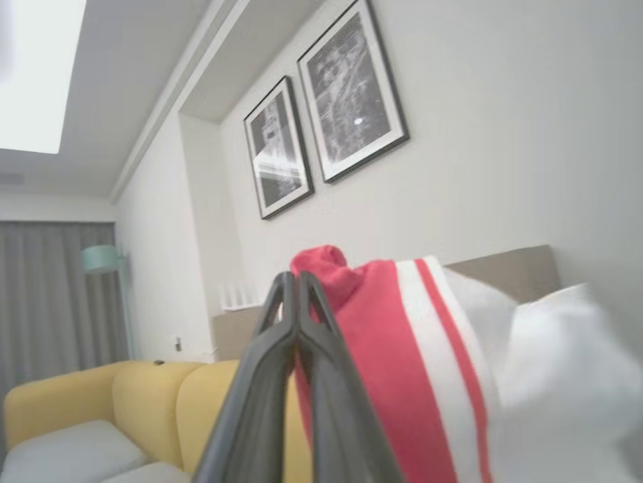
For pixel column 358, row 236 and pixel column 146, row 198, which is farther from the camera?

pixel column 146, row 198

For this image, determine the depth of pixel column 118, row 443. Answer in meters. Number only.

1.44

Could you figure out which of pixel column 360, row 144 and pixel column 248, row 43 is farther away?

pixel column 248, row 43

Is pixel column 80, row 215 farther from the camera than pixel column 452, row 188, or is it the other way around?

pixel column 80, row 215

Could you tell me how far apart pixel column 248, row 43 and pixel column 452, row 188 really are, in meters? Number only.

1.22

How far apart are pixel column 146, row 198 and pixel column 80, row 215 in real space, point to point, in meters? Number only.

1.16

